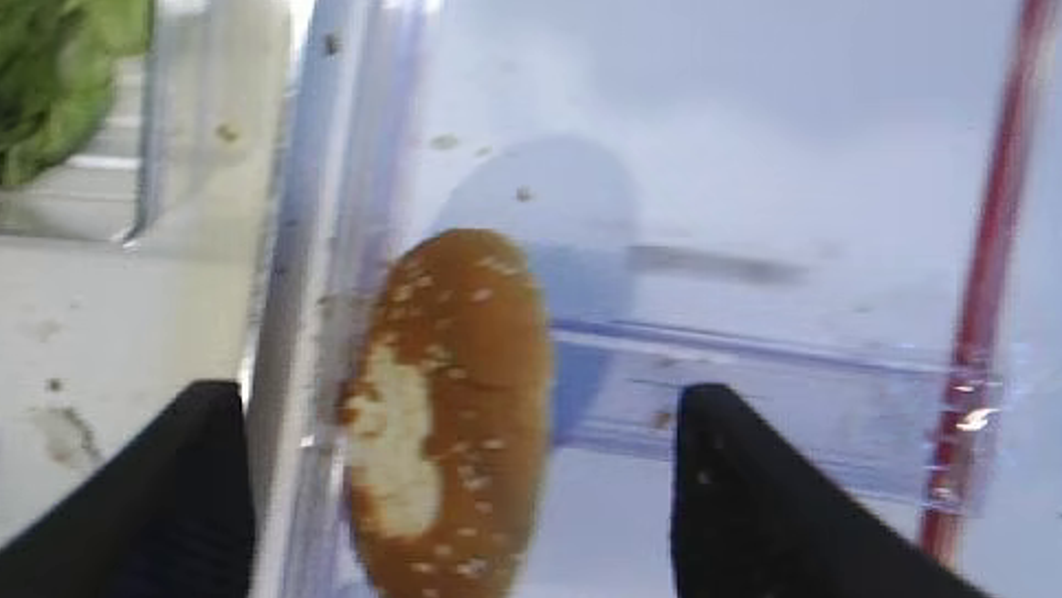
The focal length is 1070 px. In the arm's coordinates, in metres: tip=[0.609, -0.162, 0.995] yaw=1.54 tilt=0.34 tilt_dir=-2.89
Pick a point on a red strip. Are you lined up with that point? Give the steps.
Red strip: at (977, 333)
Going straight down, the gripper lands at: (507, 301)
Error right in the picture ≈ 0.123 m
Error up in the picture ≈ -0.018 m
Picture right, in the arm's axes = (cos(yaw), sin(yaw)) = (cos(1.54), sin(1.54)) = (0.031, 1.000)
Picture up, in the arm's axes = (-sin(yaw), cos(yaw)) = (-1.000, 0.031)
Move = error right × picture right + error up × picture up = 0.123 × (0.031, 1.000) + (-0.018) × (-1.000, 0.031) = (0.022, 0.122) m
New position = tip + move = (0.609, -0.162) + (0.022, 0.122) = (0.631, -0.040) m
Length of the move = √(0.022² + 0.122²) = 0.124 m
Lined up (within 0.02 m)? 0.124 ≥ 0.02, so no
